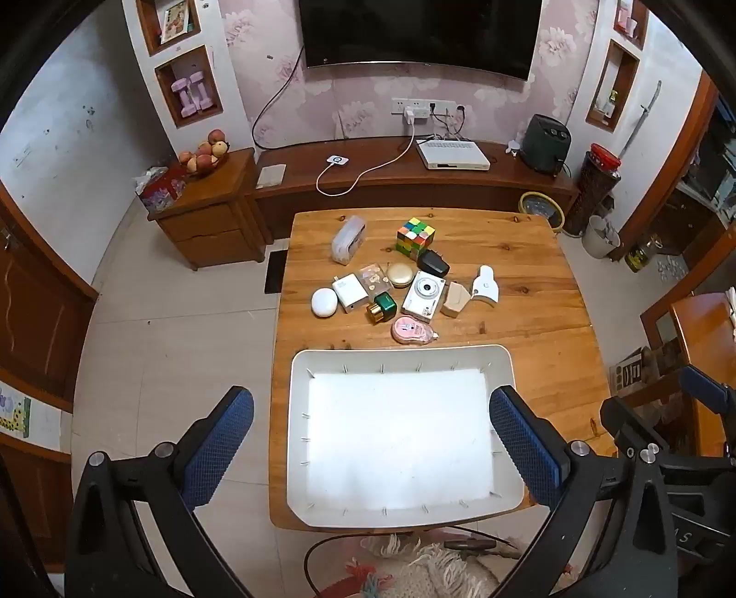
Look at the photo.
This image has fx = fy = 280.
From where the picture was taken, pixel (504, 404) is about 9 cm away.
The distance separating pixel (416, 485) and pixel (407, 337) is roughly 23 cm.
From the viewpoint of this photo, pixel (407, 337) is 45 cm away.
